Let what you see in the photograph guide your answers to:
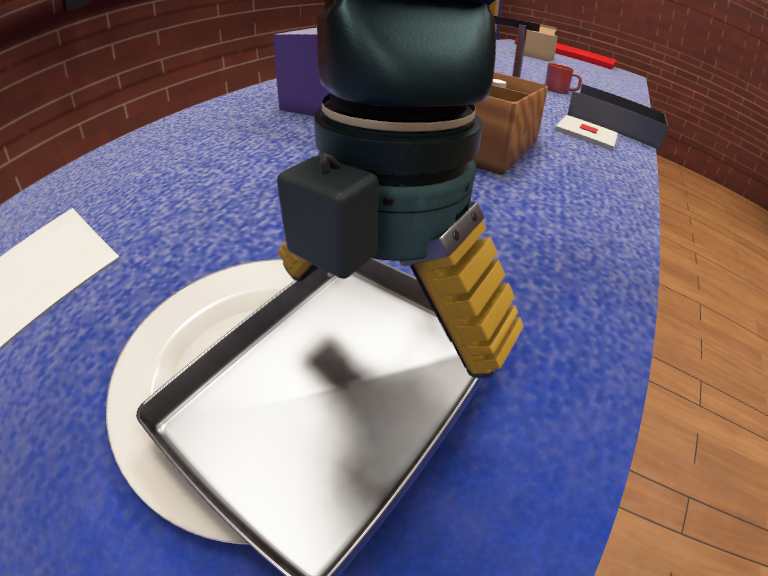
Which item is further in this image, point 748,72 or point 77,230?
point 748,72

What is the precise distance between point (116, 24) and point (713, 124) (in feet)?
14.45

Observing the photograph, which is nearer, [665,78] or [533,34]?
[533,34]

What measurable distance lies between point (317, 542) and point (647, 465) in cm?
120.4

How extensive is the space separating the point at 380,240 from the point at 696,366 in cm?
166.7

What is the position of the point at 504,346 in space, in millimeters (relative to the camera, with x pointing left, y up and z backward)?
(-58, -28, -180)

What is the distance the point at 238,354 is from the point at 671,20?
401.3cm

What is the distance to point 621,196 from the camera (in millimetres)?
551

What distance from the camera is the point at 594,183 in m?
0.58

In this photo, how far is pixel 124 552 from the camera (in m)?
0.18

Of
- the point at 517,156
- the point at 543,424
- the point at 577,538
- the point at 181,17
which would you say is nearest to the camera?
the point at 577,538

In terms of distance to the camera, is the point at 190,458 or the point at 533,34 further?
the point at 533,34

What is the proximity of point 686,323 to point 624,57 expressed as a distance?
2742 millimetres

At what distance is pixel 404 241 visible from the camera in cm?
15.3

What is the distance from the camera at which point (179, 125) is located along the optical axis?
2.524ft

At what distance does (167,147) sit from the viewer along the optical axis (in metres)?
0.67

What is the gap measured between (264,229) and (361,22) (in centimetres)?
36.9

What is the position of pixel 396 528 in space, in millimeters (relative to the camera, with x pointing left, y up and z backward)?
(-8, -150, -212)

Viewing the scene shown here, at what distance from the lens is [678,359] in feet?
4.01

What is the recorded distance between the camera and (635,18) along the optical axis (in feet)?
7.74

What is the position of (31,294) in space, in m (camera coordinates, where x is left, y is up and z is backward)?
(0.442, -0.008, -0.347)

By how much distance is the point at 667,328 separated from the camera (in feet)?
4.42

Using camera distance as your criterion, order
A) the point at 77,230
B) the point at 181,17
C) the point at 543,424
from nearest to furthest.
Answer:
the point at 543,424
the point at 77,230
the point at 181,17
